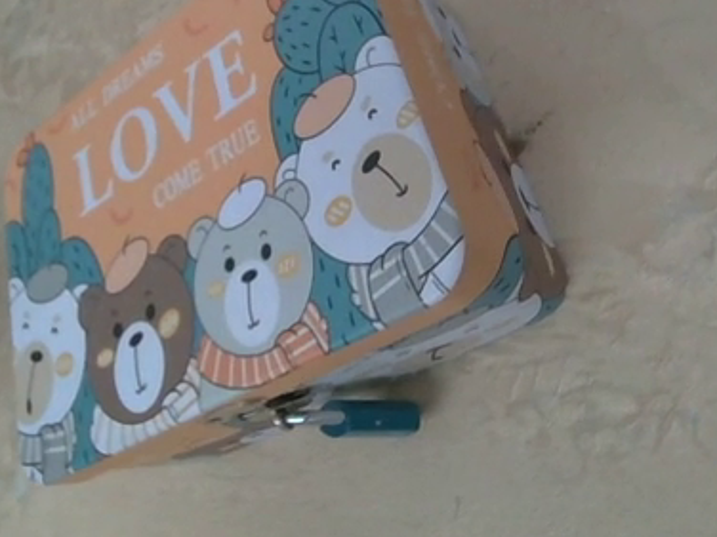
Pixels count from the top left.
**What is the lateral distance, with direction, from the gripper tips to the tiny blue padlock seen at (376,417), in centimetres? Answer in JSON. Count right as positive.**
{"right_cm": 0.7}

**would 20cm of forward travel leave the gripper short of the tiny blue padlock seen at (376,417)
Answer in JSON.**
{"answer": false}

